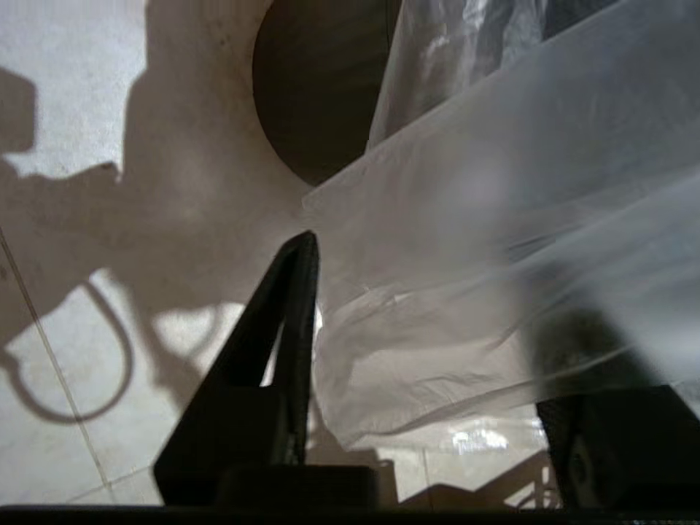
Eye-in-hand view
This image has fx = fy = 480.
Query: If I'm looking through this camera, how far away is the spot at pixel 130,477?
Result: 40.8 centimetres.
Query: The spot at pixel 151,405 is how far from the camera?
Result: 40.2 centimetres.
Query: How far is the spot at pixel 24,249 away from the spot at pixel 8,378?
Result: 9.7 centimetres.
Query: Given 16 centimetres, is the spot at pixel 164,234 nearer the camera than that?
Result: No.
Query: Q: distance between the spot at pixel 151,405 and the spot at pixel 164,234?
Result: 14.7 centimetres.
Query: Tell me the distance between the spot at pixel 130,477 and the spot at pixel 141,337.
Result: 12.7 centimetres.
